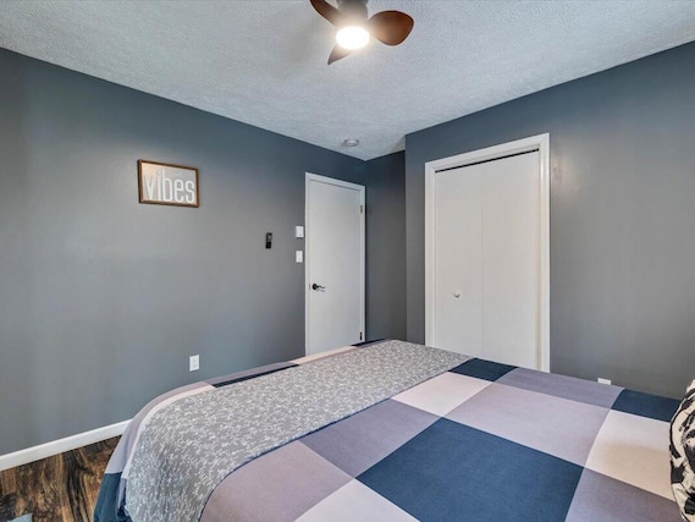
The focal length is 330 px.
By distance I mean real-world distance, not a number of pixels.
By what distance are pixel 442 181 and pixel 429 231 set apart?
0.47m

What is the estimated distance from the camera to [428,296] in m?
3.05

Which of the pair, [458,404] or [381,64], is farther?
[381,64]

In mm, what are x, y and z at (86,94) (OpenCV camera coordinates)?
(-1709, -1091, 2244)

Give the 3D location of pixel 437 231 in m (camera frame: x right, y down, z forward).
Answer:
(0.85, -0.27, 3.00)

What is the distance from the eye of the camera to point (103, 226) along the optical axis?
231 centimetres

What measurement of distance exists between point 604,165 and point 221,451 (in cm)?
261

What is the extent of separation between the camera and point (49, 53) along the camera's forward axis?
6.62 ft

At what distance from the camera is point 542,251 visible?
7.61ft

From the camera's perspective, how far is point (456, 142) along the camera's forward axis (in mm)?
2811

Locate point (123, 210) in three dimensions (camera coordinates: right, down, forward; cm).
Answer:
(-156, -35, 238)

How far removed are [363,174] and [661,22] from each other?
112 inches

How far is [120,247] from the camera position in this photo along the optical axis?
2.37m

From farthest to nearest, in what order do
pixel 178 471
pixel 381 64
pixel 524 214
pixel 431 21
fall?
1. pixel 524 214
2. pixel 381 64
3. pixel 431 21
4. pixel 178 471

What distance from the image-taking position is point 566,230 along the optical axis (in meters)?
2.22

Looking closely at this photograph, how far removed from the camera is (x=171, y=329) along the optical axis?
102 inches

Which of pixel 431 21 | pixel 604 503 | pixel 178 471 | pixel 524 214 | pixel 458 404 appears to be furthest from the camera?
pixel 524 214

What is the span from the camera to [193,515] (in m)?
0.83

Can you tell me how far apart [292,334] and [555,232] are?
2.49 meters

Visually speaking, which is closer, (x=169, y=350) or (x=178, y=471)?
(x=178, y=471)

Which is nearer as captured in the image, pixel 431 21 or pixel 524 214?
pixel 431 21

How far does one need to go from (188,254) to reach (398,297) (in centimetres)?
220

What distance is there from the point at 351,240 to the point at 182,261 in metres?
1.85
